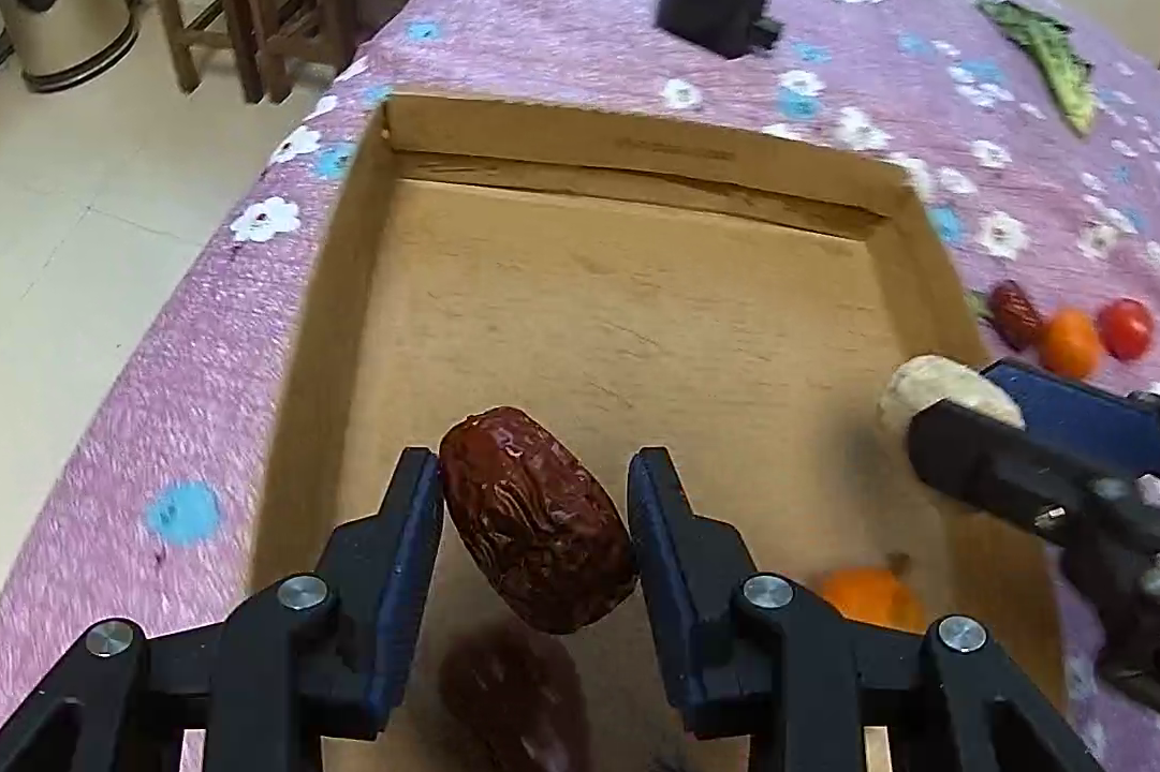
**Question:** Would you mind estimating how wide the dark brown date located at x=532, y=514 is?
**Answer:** 2.5 cm

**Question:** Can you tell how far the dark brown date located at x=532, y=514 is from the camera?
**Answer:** 10.5 cm

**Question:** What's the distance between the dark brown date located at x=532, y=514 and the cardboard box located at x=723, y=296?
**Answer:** 13.8 cm

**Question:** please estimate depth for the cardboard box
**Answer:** 22.2 cm

